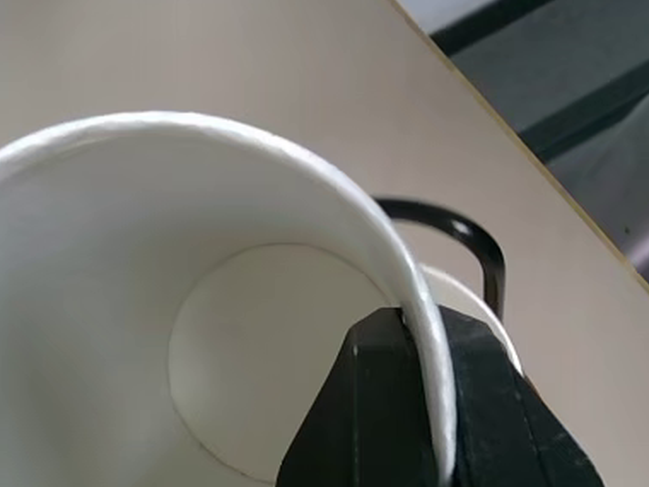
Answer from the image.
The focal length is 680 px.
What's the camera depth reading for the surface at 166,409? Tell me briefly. In this image, the depth of the surface at 166,409 is roughly 0.143 m.
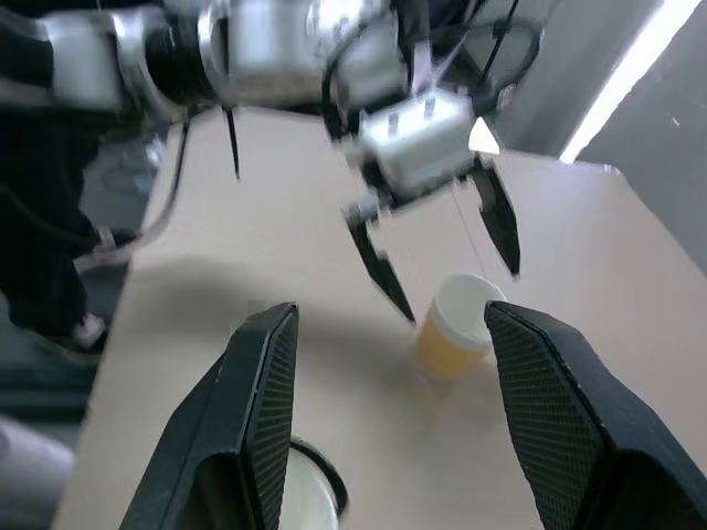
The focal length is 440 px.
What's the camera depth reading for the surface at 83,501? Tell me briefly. In this image, the depth of the surface at 83,501 is roughly 0.292 m.
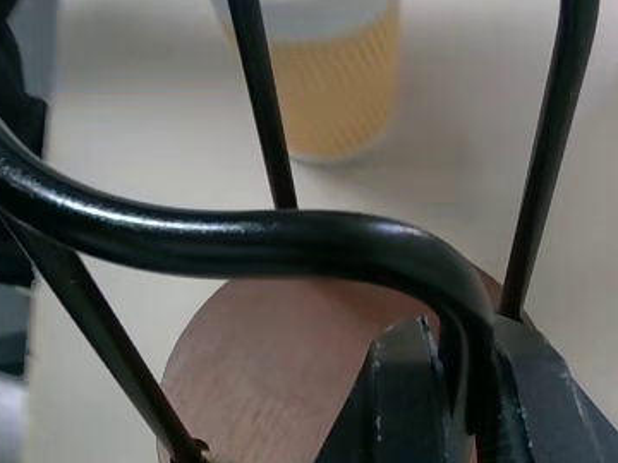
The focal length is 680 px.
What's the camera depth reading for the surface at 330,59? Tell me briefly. In this image, the depth of the surface at 330,59 is roughly 0.238 m.
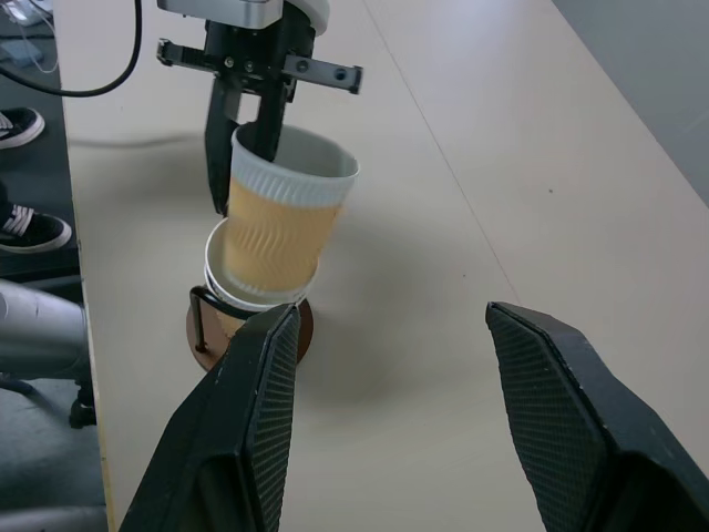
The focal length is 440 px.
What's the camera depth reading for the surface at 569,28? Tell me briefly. In this image, the depth of the surface at 569,28 is roughly 0.749 m.
